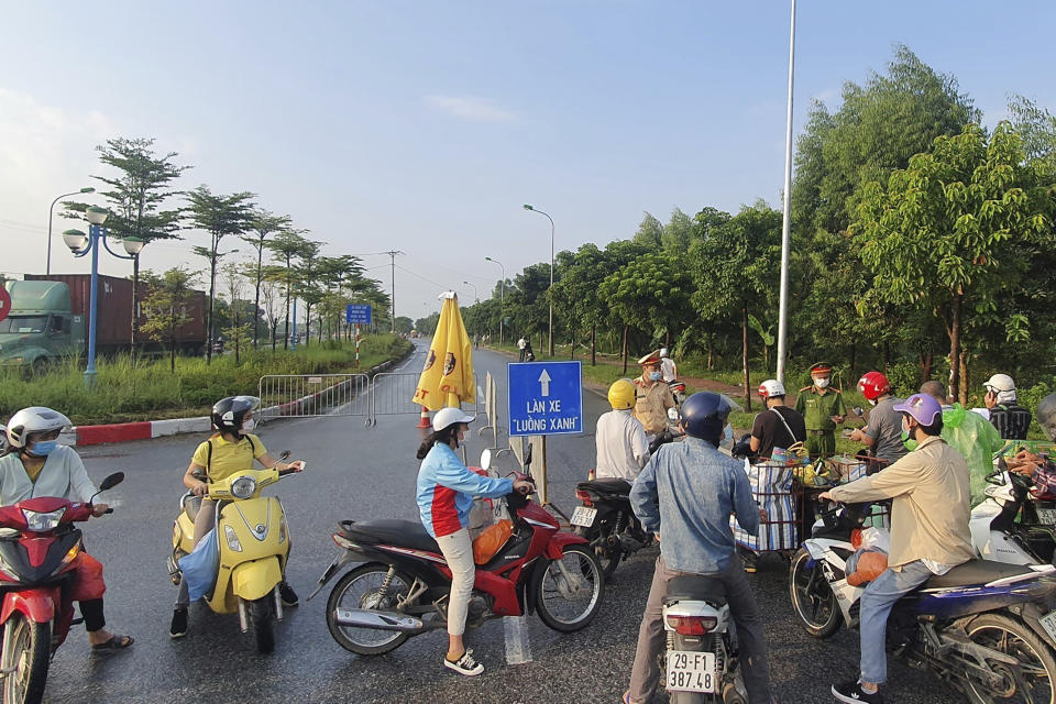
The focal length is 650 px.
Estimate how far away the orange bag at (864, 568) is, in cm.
350.2
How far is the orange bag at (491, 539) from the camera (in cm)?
394.1
